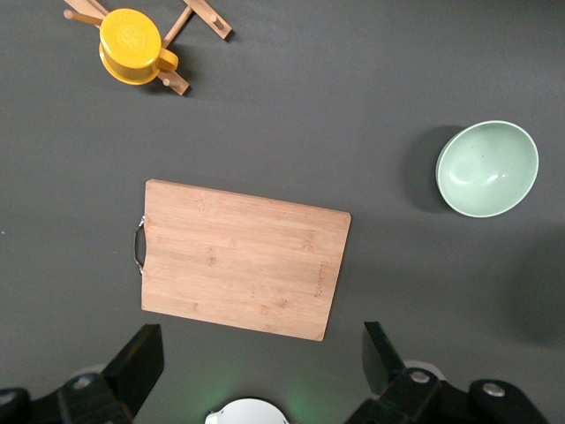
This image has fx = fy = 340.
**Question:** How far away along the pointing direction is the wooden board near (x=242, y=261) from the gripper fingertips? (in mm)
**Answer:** 406 mm forward.

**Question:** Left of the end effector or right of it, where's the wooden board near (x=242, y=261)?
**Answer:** left

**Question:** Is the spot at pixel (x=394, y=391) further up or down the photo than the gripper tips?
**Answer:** Down.

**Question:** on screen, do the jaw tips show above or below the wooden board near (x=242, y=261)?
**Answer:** Below.

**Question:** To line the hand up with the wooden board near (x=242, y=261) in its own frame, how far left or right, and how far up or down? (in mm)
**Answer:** 62 mm left; 49 mm down.

